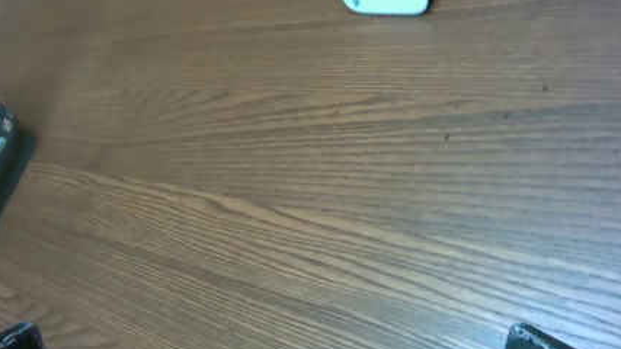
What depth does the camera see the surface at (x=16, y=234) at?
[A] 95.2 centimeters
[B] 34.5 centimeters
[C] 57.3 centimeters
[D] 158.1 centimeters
C
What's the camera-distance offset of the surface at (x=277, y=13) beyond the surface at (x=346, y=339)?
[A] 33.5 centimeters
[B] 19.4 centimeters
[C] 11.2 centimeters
B
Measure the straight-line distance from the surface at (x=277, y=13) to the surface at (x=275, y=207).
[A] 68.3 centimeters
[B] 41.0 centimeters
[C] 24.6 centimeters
C
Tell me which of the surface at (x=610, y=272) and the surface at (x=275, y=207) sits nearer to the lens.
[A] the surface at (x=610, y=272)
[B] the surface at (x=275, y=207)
A
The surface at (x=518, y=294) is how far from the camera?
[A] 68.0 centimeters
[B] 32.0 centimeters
B
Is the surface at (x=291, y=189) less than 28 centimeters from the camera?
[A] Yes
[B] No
B
